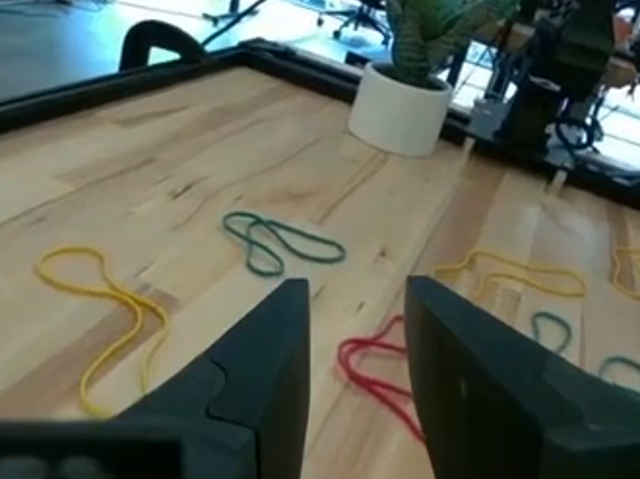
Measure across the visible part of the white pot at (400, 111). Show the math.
Real size ≈ 9.5 cm
Edges: (355, 101), (441, 124)
Size in the image = √((441 - 355)² + (124 - 101)²) = 89 px
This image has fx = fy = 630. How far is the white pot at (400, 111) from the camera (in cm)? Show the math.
Depth = focal length · real size / size in the image = 630 · 9.5 / 89 = 67.2 cm
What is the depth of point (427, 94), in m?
0.644
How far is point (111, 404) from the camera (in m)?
0.283
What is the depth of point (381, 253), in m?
0.469
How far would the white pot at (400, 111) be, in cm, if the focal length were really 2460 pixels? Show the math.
Depth = focal length · real size / size in the image = 2460 · 9.5 / 89 = 262.6 cm
